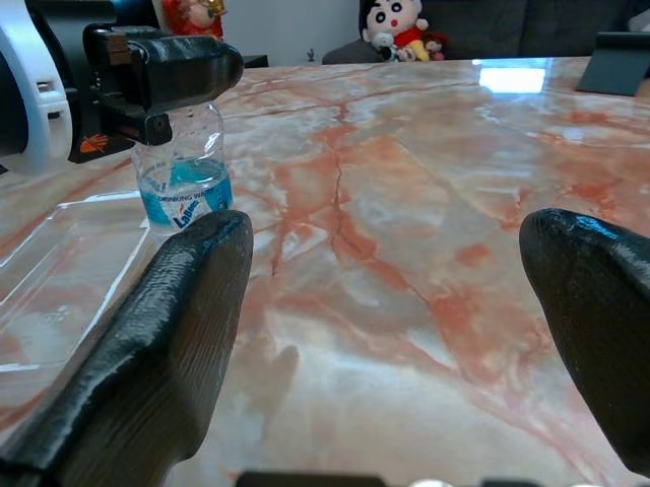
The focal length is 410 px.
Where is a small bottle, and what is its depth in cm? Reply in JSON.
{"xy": [184, 167], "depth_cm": 22.3}
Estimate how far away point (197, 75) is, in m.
0.180
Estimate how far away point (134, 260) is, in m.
0.290
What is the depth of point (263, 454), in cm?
16.4
